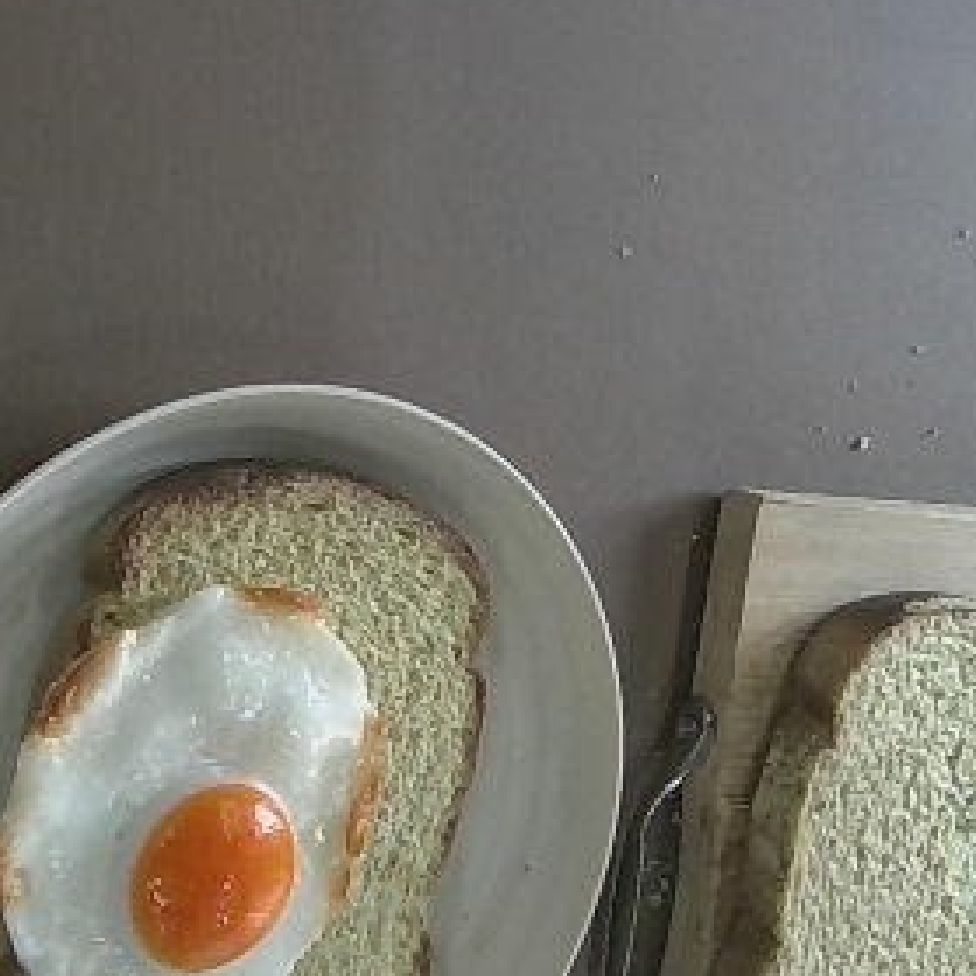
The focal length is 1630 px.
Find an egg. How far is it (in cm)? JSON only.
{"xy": [173, 851], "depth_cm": 34.1}
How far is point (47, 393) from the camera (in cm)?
34.9
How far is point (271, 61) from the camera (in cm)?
37.1
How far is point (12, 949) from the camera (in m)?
0.334
